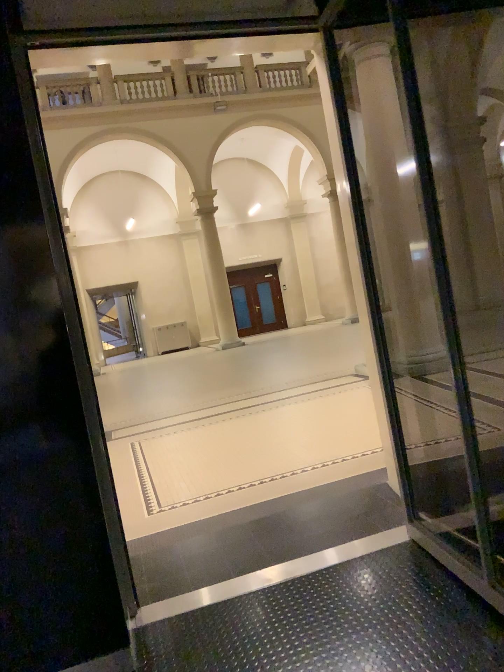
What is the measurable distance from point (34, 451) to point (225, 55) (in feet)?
7.17

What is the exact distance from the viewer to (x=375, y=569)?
2.48 metres

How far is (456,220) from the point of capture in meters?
2.04

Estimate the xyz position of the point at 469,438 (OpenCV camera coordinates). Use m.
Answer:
(0.80, 0.40, 2.04)

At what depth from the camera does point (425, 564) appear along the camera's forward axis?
8.12 feet

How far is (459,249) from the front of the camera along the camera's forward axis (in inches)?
81.0

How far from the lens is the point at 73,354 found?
6.78ft

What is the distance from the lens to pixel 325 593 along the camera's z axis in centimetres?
237

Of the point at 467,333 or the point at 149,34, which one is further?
the point at 149,34

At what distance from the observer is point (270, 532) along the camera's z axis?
3.04m

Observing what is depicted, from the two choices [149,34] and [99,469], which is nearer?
[99,469]

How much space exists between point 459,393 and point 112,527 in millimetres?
1390

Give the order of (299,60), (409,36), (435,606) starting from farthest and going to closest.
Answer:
(299,60), (435,606), (409,36)

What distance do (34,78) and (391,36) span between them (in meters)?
1.75

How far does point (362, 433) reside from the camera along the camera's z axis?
459 centimetres

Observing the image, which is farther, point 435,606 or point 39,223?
point 435,606

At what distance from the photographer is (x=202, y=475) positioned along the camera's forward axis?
4312mm

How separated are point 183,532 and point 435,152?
94.8 inches

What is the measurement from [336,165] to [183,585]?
2106 mm

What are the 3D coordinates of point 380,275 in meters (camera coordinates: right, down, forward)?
(0.64, -0.26, 2.74)

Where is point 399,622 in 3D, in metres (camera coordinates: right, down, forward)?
(0.56, 1.11, 2.11)

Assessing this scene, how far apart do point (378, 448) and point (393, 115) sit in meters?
2.53

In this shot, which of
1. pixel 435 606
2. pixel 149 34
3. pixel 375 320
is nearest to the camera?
pixel 435 606
